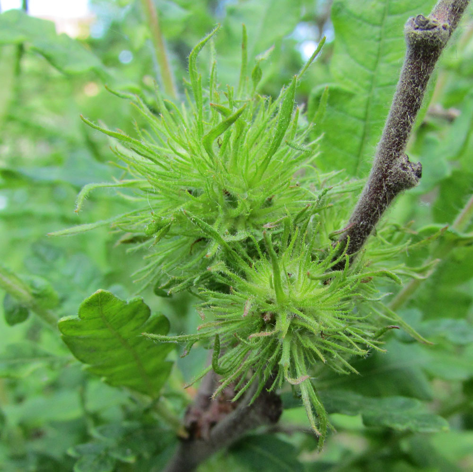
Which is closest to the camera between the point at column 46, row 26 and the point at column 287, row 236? The point at column 287, row 236.
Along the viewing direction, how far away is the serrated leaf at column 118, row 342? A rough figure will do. 83 mm.
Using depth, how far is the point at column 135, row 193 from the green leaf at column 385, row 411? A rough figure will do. 41 mm.
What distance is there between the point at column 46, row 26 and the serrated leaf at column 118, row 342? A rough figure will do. 53 mm.
